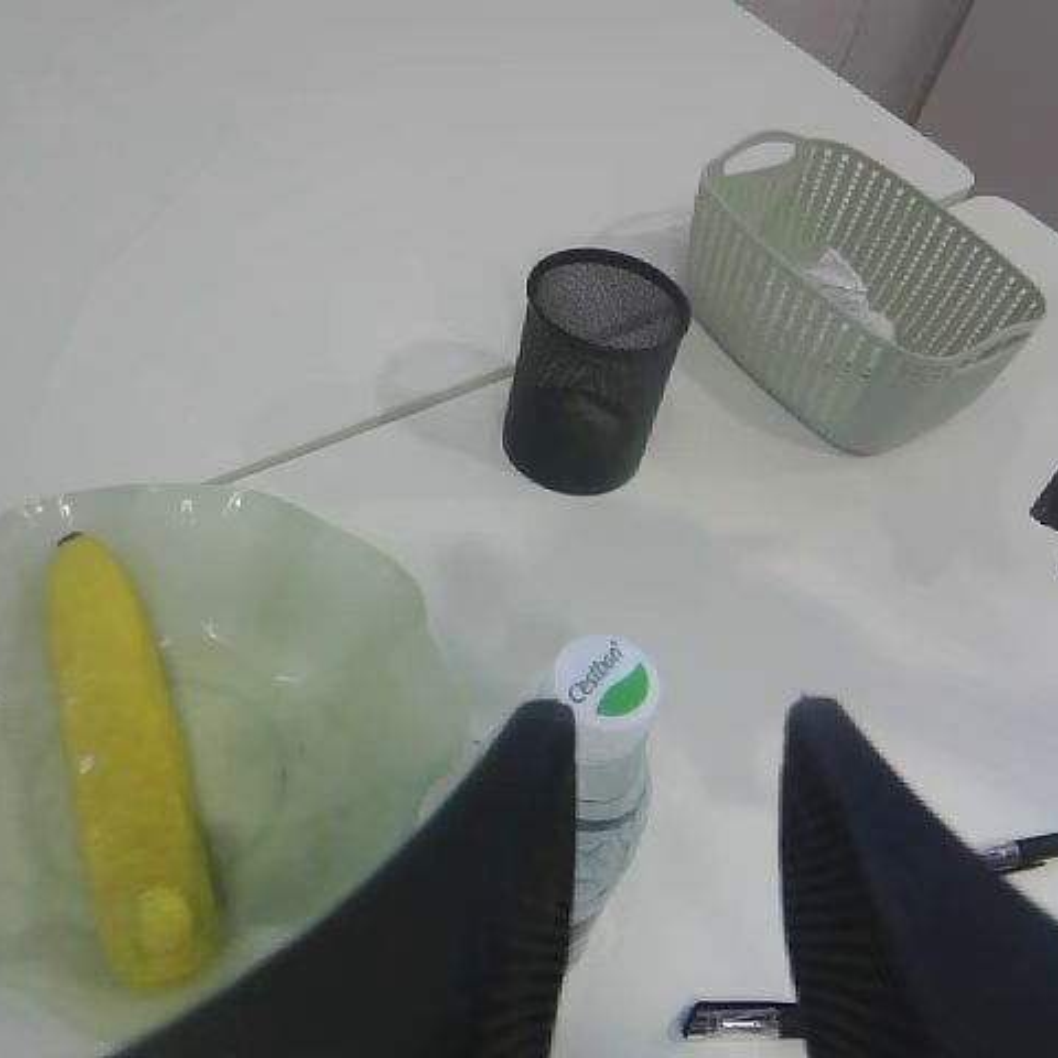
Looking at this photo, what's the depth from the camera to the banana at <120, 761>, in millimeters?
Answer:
382
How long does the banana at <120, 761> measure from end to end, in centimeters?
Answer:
17.4
